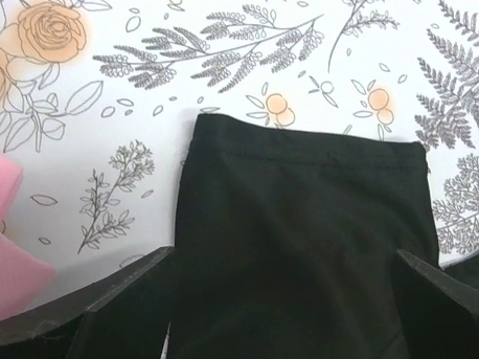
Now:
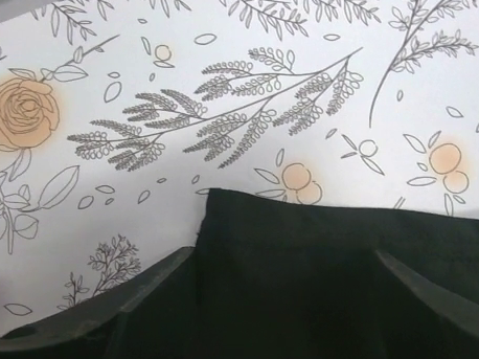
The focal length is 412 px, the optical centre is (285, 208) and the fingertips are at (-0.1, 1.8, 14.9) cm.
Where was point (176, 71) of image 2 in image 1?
[185, 14]
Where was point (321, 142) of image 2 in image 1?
[294, 80]
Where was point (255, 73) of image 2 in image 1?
[247, 23]
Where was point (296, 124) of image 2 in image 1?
[277, 64]
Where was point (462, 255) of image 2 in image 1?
[383, 165]
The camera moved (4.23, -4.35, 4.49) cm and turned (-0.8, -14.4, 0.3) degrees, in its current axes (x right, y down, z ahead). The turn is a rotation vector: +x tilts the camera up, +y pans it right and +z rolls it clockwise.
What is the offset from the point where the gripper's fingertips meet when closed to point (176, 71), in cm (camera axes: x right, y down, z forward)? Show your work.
Same point in image 1: (185, 14)
Lens distortion: small
With the camera's turn undone = (185, 14) rotated by (0.8, 14.4, -0.3) degrees = (289, 13)
Parallax in x = 289 - 176 = 113 px
Pixels from centre = 289 - 285 = 4 px
Depth = (focal length * move right - pixels from centre * move ahead) / parallax = (412 * 4.23 - 4 * 4.49) / 113 = (1742.76 - 17.96) / 113 = 1724.8 / 113 = 15.3 cm
Right of the camera = (x - centre x) * depth / focal length = (176 - 285) * 15.3 / 412 = -4.0 cm
Down from the camera = (y - centre y) * depth / focal length = (71 - 208) * 15.3 / 412 = -5.1 cm
Offset = (right, down, depth) - fingertips = (-4.0, -5.1, 15.3) - (-0.1, 1.8, 14.9) = (-3.9, -6.9, 0.4) cm
Would closing now pinch that exact spot? no
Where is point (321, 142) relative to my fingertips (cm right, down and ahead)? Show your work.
Same point in image 1: (294, 80)
Lens distortion: small
With the camera's turn undone = (294, 80) rotated by (0.8, 14.4, -0.3) degrees = (400, 68)
Parallax in x = 400 - 321 = 79 px
Pixels from centre = 400 - 285 = 115 px
Depth = (focal length * move right - pixels from centre * move ahead) / parallax = (412 * 4.23 - 115 * 4.49) / 79 = (1742.76 - 516.35) / 79 = 1226.41 / 79 = 15.5 cm
Right of the camera = (x - centre x) * depth / focal length = (321 - 285) * 15.5 / 412 = 1.4 cm
Down from the camera = (y - centre y) * depth / focal length = (142 - 208) * 15.5 / 412 = -2.5 cm
Offset = (right, down, depth) - fingertips = (1.4, -2.5, 15.5) - (-0.1, 1.8, 14.9) = (1.5, -4.3, 0.6) cm
Would closing now pinch that exact spot? no
